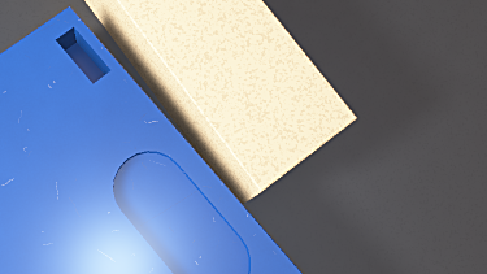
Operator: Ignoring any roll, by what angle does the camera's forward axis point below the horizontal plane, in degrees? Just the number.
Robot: 72
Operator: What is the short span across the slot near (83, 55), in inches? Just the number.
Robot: 0.5
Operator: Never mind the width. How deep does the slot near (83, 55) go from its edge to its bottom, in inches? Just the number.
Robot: 0.9
